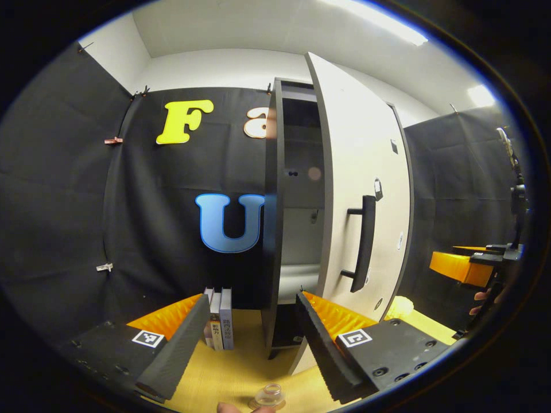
From the camera, how far is the spot at (241, 318)? Use inches.
25.8
Which is nearer to the camera, would you say: the spot at (307, 129) or the spot at (256, 263)?
spot at (307, 129)
Guess how far the spot at (148, 196) is from the lens. Use inches.
26.6
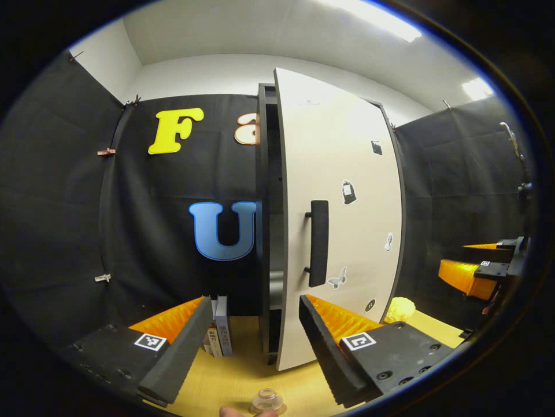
From the camera, how far is the spot at (142, 101)? Use inches.
26.8
Guess how far the spot at (223, 171) is from the lens. Use inches.
30.8
